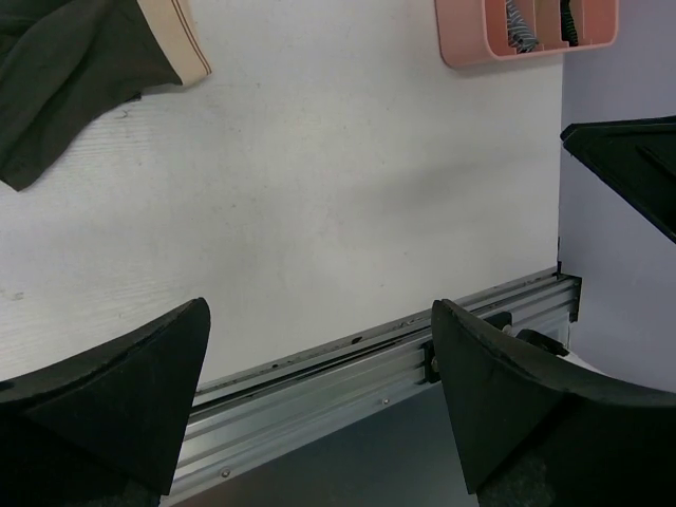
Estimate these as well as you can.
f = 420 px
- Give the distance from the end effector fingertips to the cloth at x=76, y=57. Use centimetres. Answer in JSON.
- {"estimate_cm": 32.8}
